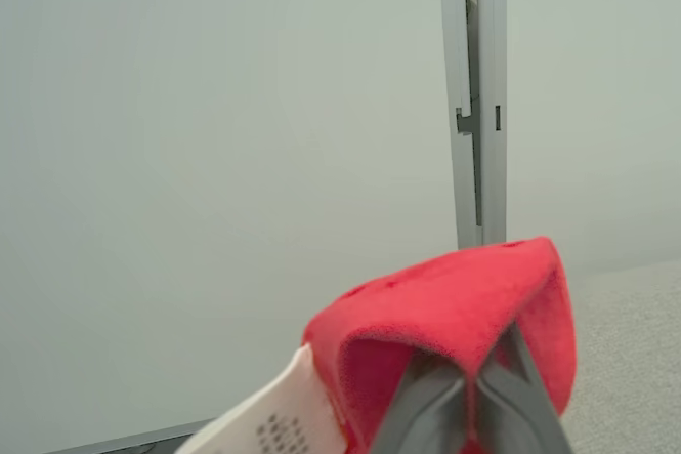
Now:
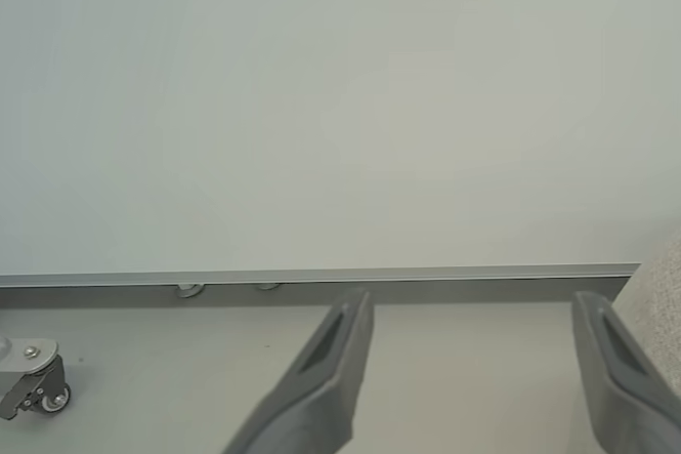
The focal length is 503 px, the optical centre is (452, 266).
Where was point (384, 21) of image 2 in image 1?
[221, 248]
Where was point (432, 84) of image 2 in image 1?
[258, 280]
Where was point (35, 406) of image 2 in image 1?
out of view
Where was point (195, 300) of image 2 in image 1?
out of view
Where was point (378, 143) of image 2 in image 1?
[226, 321]
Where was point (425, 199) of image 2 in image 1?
[265, 353]
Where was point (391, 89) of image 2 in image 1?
[231, 286]
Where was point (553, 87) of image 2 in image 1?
[336, 270]
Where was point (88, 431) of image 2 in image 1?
out of view
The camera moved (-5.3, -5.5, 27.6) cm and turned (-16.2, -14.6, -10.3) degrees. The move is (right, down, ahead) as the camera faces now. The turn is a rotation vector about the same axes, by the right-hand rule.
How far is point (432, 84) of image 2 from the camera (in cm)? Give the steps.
Match in image 1: (258, 280)
Lens distortion: small
With the camera's turn undone = (258, 280) rotated by (16.2, 14.6, 10.3) degrees = (403, 115)
Parallax in y = 115 − 84 = 31 px
Pixels from centre = 115 − 266 = -151 px
Depth = (focal length × move down − pixels from centre × move ahead) ÷ parallax = (503 × (-5.5) − (-151) × 27.6) ÷ 31 = (-2766.5 − (-4167.6)) ÷ 31 = 1401.1 ÷ 31 = 45.2 cm
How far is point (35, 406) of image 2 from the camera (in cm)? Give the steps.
Match in image 1: out of view, so can't triangulate
Depth ≈ 53.2 cm
